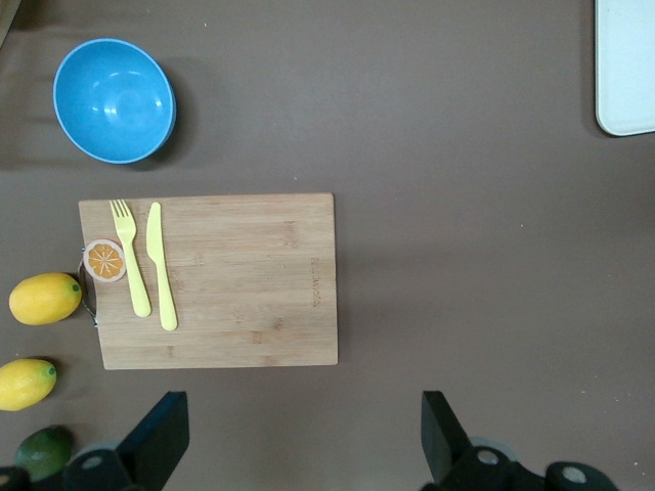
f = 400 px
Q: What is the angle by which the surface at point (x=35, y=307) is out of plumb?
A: 80 degrees
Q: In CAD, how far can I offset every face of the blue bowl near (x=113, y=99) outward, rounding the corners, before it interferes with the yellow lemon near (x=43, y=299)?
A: 6.4 inches
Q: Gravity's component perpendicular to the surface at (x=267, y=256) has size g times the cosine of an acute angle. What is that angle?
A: 0 degrees
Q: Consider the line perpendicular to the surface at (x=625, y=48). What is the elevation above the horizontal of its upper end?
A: 89 degrees
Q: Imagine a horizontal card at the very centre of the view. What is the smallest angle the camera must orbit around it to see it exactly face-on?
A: 11 degrees
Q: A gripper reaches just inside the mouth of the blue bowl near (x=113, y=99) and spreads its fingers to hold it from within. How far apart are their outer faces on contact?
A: 4.9 inches
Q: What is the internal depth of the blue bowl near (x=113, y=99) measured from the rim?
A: 1.8 inches
